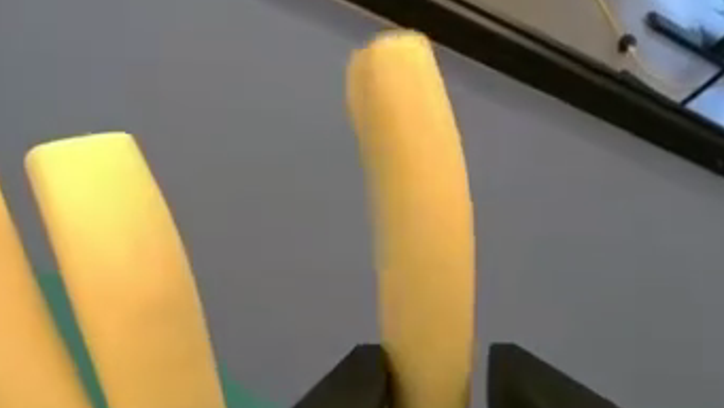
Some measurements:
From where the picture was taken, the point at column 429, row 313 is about 9.3cm away.
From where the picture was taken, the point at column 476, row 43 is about 35.1cm away.
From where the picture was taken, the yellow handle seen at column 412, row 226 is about 9.2cm away.
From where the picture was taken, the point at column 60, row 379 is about 11.5cm away.
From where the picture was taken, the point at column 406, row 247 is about 9.3cm away.
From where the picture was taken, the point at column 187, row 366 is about 11.1cm away.
